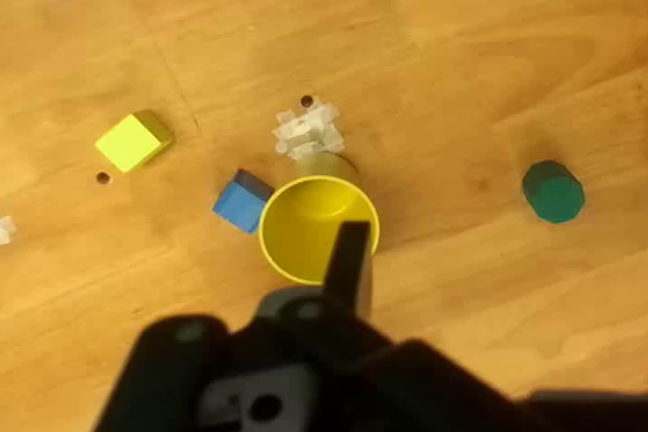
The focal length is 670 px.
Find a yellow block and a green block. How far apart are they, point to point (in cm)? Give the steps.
Yellow block: at (132, 142), depth ≈ 45.4 cm
Green block: at (554, 192), depth ≈ 49.0 cm
Gap across the image ≈ 29.7 cm
Depth gap = 49.0 − 45.4 = 3.6 cm
Distance = √(gap across the image² + depth gap²) = √(29.7² + 3.6²) = 29.9 cm
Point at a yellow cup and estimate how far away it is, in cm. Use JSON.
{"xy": [301, 234], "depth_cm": 48.7}
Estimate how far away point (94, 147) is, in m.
0.481
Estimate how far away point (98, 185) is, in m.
0.491
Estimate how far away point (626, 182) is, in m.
0.539
